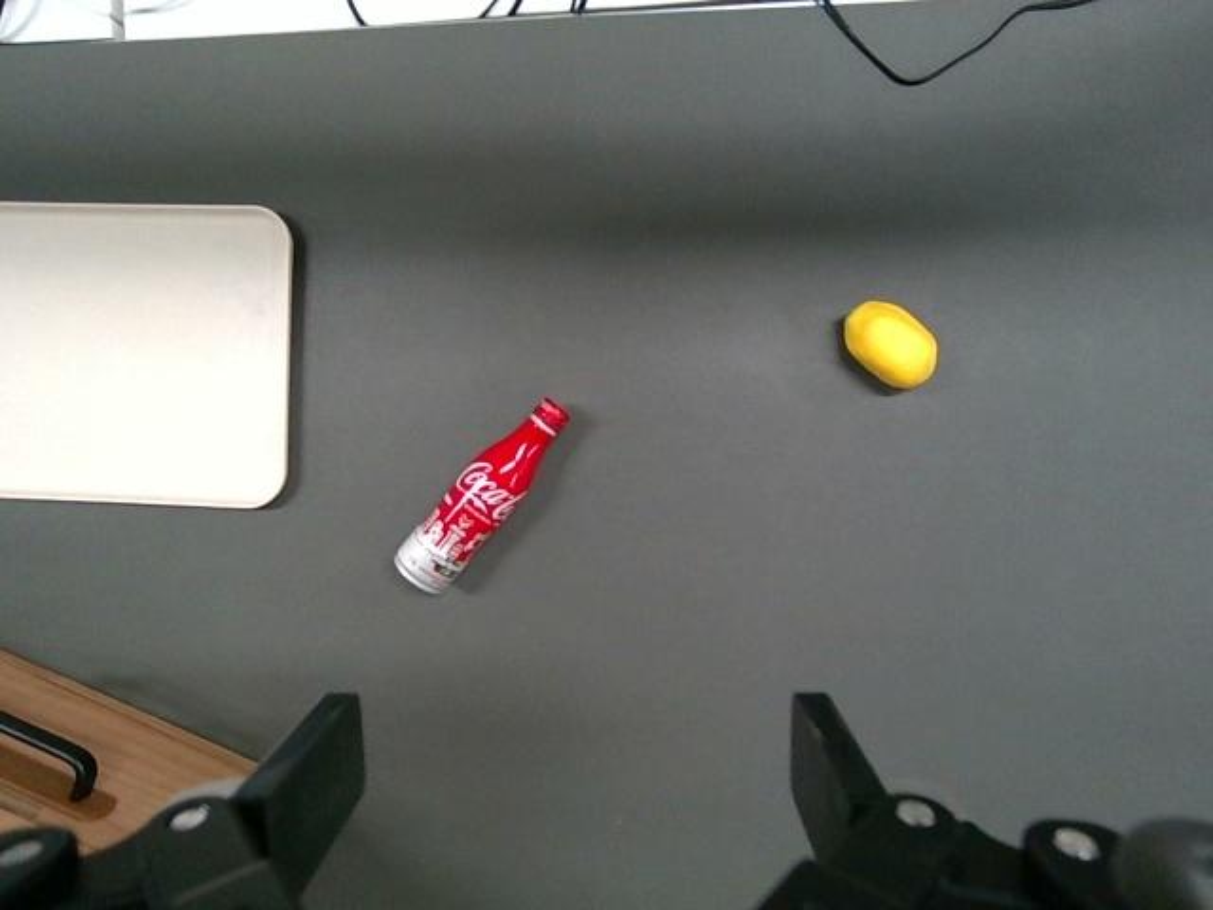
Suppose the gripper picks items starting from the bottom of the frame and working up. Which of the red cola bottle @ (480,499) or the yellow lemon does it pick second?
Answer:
the yellow lemon
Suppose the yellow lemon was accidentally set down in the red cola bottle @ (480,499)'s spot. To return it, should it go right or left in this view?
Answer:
right
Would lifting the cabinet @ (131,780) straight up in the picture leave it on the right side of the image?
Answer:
no
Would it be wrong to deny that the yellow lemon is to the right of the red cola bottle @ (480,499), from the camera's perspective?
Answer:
yes
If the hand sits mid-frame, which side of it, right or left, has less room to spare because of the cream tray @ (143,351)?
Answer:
left
